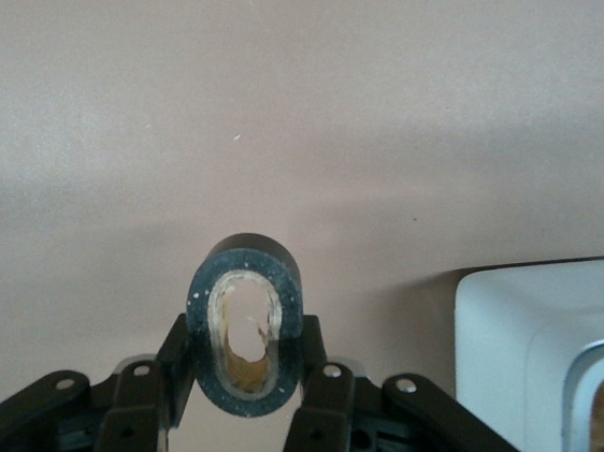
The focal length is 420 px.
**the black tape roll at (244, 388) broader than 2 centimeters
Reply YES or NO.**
YES

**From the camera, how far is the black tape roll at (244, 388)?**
14.3 centimeters

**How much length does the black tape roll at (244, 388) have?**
6.2 centimeters

